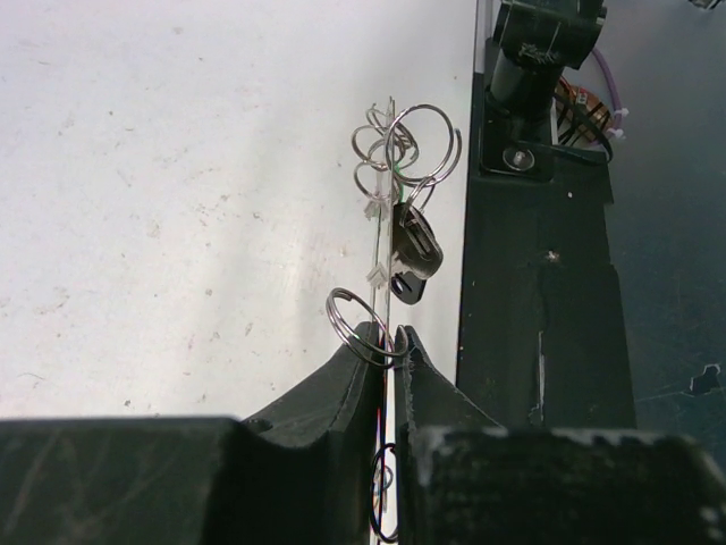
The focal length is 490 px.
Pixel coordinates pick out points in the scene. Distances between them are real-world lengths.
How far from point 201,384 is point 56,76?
0.356 m

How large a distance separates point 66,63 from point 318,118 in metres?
0.257

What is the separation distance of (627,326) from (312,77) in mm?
382

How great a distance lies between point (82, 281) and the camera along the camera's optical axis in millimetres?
389

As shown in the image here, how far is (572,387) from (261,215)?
0.928ft

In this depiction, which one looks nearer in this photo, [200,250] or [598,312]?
[598,312]

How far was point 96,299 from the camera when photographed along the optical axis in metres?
0.382

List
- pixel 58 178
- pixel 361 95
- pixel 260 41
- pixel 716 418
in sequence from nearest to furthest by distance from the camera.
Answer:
pixel 716 418
pixel 58 178
pixel 361 95
pixel 260 41

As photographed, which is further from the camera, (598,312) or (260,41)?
(260,41)

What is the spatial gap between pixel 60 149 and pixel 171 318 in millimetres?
204

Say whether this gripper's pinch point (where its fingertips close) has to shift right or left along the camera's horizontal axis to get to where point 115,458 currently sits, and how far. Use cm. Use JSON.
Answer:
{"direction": "left", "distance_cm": 2.4}

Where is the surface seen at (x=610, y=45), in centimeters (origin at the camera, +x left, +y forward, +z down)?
(-29.4, 55.7, -26.8)

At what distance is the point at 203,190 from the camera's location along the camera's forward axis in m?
0.434

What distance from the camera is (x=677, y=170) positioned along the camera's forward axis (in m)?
0.461

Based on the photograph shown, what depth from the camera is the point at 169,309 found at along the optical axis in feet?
1.240

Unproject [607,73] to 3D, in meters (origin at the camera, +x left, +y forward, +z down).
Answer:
(-0.275, 0.529, -0.224)

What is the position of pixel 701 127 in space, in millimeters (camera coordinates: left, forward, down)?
(-363, 493, -155)

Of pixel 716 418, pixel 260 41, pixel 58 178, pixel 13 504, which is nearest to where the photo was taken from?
pixel 13 504

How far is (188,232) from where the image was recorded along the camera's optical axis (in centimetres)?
41.2

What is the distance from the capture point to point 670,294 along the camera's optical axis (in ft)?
1.280

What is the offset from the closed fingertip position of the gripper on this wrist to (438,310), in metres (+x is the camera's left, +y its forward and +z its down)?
(-0.051, 0.231, 0.011)

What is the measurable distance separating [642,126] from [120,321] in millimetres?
519

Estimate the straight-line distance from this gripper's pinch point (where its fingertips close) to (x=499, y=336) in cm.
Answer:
24.1

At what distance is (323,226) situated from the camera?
0.418m

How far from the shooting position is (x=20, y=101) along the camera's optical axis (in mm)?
481

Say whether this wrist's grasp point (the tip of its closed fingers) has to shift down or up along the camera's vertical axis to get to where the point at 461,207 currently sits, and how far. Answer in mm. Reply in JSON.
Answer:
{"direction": "up", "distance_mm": 76}

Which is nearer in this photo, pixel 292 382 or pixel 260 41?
pixel 292 382
